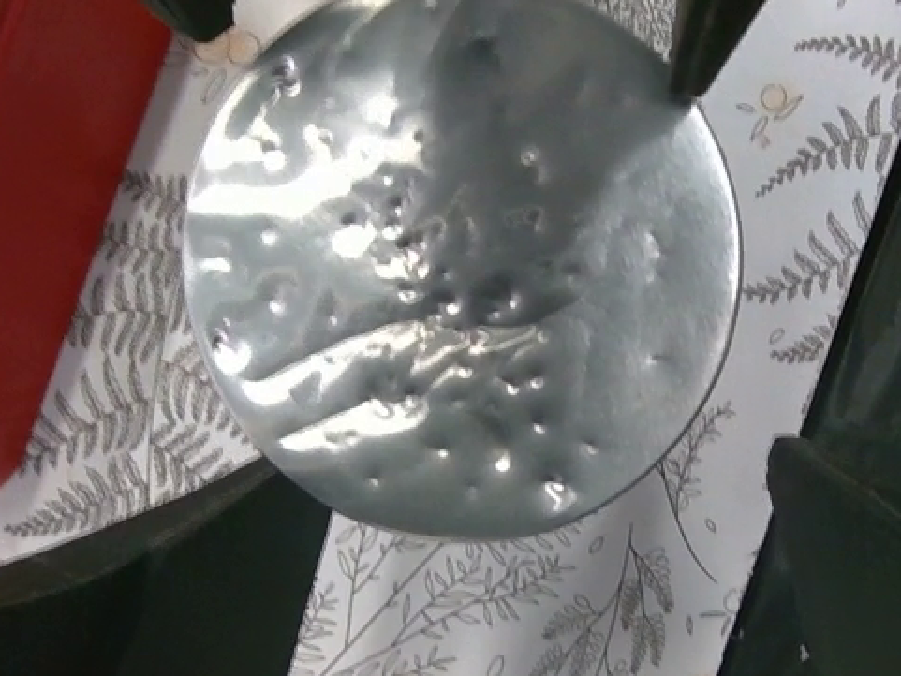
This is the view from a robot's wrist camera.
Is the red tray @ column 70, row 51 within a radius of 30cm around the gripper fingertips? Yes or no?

Yes.

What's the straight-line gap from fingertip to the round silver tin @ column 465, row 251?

About 5.8cm straight-line.

